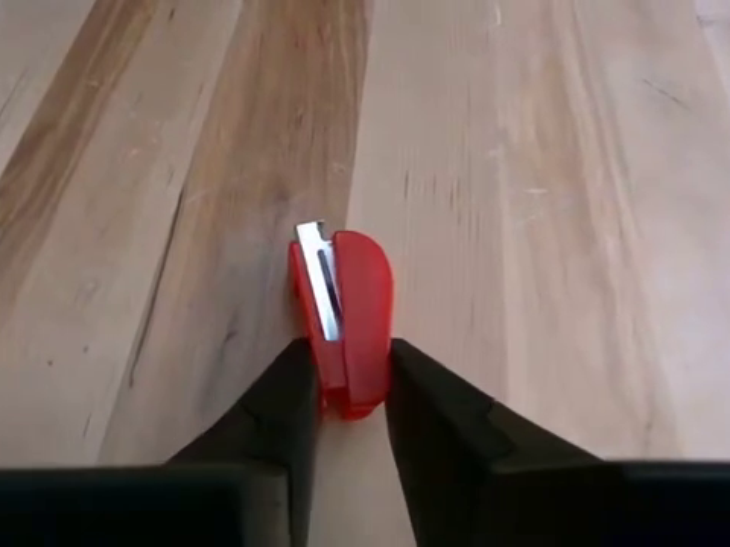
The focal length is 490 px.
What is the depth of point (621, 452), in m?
0.115
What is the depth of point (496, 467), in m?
0.057
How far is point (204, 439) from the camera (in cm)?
6.4
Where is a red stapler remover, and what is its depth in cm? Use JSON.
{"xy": [338, 266], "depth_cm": 10.8}
